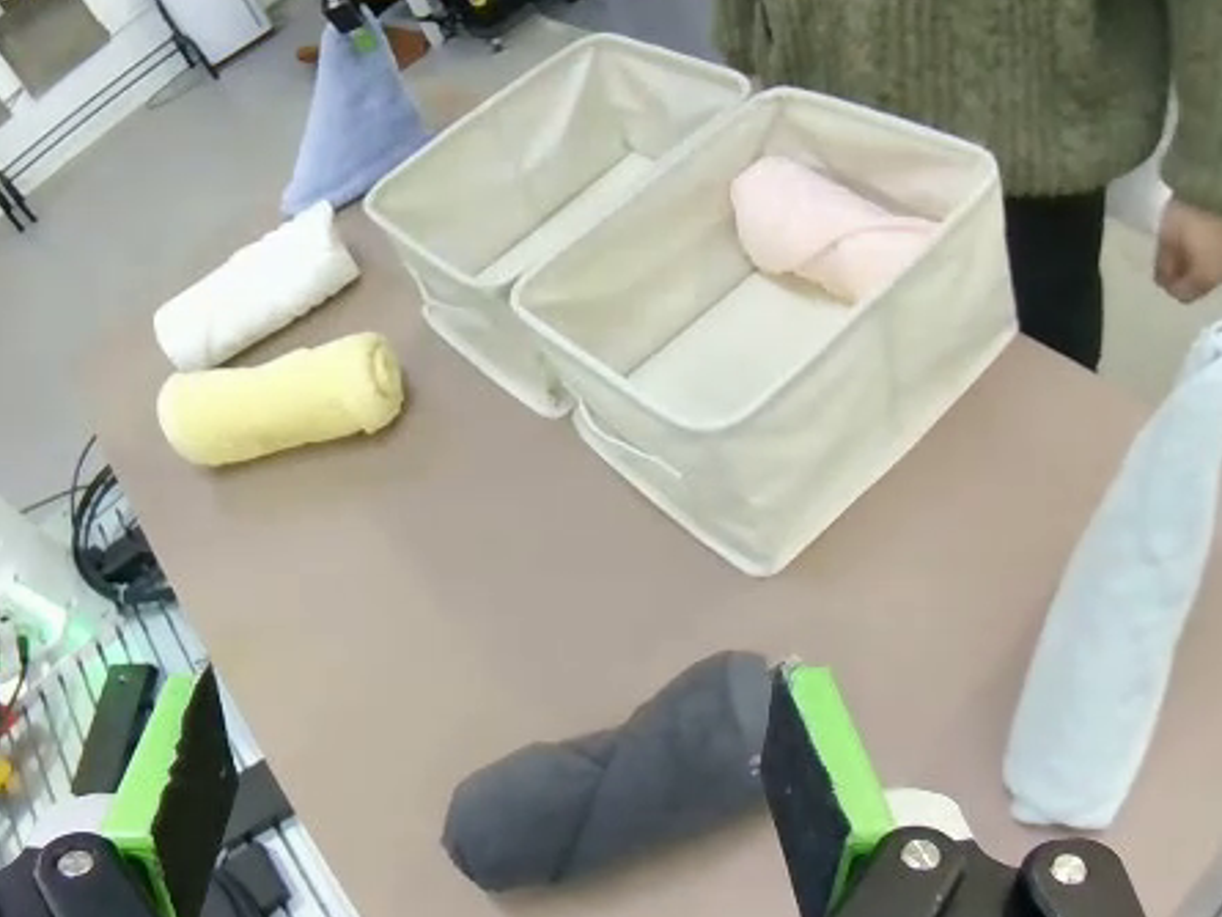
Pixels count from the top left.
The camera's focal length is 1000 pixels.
If objects are stored in an array ordered by image column, with index 0 at the left, which gets the last index: the dark grey roll seen at (558, 811) or the yellow roll seen at (234, 413)?
the dark grey roll
To move the view from the dark grey roll seen at (558, 811) over to the yellow roll seen at (234, 413), should the camera pan right or left?
left
In a depth visualization where nearer surfaces are drawn brighter, which would appear darker, the dark grey roll seen at (558, 811) or the yellow roll seen at (234, 413)?
the yellow roll
With y measured upward from the image's bottom edge, which of the yellow roll seen at (234, 413) or the dark grey roll seen at (558, 811) comes first when sorting by y ascending?
the dark grey roll
In a top-to-bottom list of what's in the photo, would the dark grey roll seen at (558, 811) be placed after the yellow roll seen at (234, 413)?
yes
